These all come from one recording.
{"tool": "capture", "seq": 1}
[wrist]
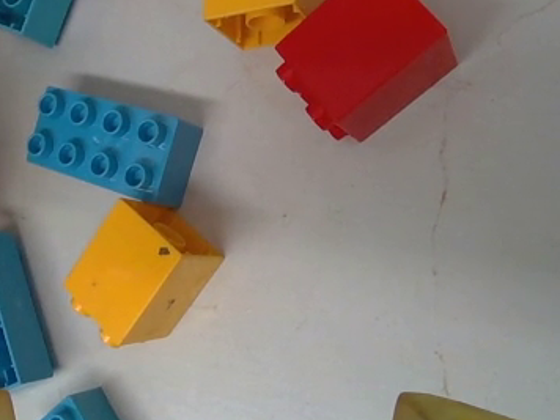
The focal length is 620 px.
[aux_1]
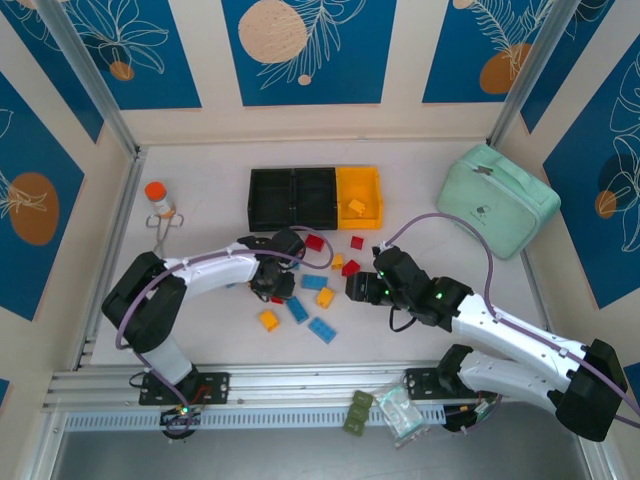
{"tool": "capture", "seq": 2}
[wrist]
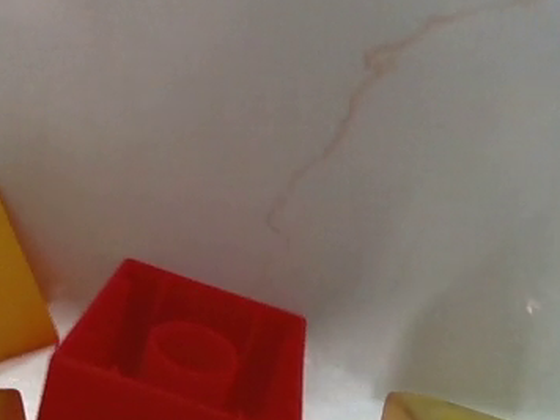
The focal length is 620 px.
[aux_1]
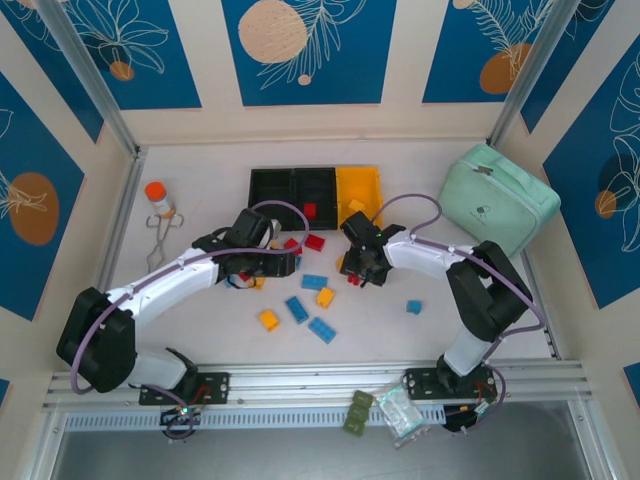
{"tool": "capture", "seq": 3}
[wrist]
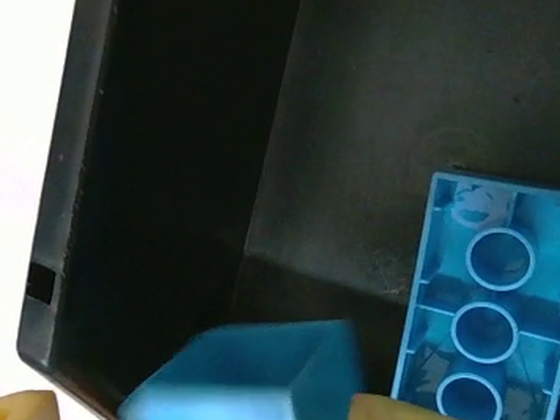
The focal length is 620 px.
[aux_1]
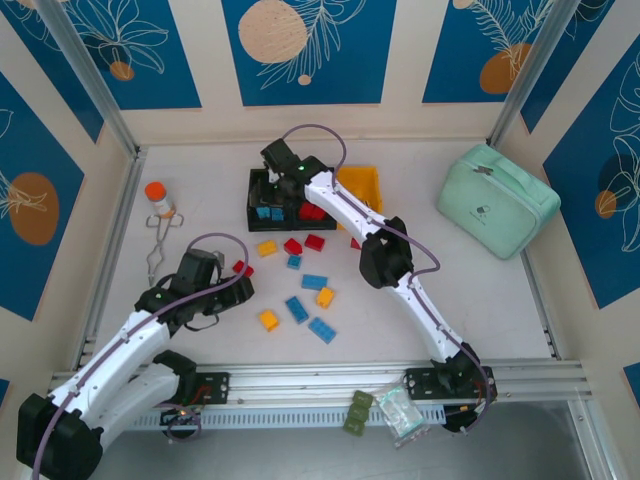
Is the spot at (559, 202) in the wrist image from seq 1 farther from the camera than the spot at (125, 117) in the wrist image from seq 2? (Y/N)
Y.
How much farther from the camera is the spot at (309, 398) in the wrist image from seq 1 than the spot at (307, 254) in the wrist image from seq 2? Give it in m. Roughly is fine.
0.11
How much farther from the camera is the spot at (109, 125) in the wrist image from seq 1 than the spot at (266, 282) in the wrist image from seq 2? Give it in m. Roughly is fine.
0.12
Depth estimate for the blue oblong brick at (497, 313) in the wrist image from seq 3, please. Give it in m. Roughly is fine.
0.14
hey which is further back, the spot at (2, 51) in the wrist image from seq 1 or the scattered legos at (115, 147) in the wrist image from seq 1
spot at (2, 51) in the wrist image from seq 1
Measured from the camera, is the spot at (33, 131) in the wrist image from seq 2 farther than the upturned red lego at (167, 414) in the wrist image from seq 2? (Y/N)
Y.
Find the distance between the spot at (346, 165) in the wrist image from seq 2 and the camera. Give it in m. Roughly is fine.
0.09
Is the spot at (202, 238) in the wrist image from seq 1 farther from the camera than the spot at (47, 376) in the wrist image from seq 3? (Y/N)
Y.
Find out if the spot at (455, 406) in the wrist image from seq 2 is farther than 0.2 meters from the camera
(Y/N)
N.
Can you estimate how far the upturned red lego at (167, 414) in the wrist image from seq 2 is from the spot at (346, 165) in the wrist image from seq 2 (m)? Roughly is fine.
0.04
